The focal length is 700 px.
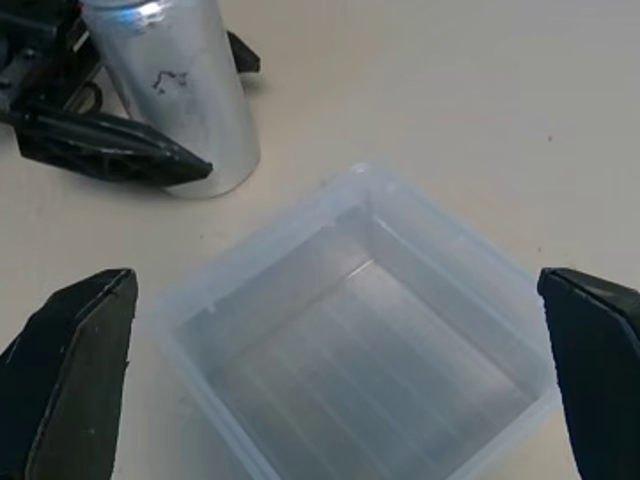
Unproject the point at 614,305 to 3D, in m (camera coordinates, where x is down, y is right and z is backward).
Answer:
(0.009, 0.042, -0.101)

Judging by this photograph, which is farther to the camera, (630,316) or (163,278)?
(163,278)

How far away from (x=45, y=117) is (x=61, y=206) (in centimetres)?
5.9

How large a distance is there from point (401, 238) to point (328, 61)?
0.457 feet

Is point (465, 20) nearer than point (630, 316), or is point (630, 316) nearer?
point (630, 316)

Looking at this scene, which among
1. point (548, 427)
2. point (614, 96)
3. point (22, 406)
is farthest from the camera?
point (614, 96)

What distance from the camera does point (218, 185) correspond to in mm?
308

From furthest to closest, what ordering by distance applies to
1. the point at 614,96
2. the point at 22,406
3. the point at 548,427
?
the point at 614,96, the point at 548,427, the point at 22,406

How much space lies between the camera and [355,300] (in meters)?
0.27

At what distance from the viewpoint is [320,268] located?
270 millimetres

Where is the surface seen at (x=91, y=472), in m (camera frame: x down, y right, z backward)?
(0.032, -0.031, -0.094)

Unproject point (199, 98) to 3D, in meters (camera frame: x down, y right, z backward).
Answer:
(-0.057, -0.049, -0.280)

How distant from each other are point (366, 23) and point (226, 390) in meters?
0.23

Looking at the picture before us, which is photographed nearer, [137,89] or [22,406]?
[22,406]

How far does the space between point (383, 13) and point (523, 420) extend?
0.25m

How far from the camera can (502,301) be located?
24.8 centimetres

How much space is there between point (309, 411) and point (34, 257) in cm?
14.8

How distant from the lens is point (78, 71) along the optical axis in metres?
0.30

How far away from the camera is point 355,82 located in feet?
1.15

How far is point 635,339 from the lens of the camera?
9.5cm

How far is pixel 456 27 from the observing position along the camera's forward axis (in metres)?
0.37

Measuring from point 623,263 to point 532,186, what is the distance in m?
0.05

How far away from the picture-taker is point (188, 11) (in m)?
0.26
